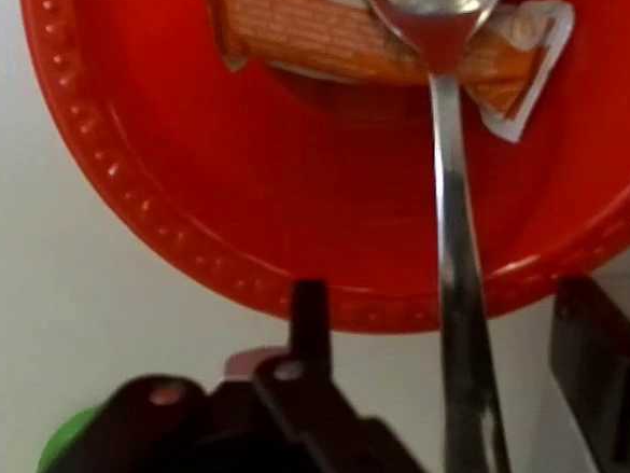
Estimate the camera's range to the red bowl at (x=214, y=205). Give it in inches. 7.0in.
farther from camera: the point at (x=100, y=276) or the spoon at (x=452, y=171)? The point at (x=100, y=276).
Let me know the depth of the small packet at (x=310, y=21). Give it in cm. 18.3cm.
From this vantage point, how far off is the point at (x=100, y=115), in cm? 16.5cm.
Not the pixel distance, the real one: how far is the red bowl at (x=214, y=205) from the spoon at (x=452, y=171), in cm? 5.4cm.
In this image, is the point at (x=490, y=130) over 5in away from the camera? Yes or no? Yes.
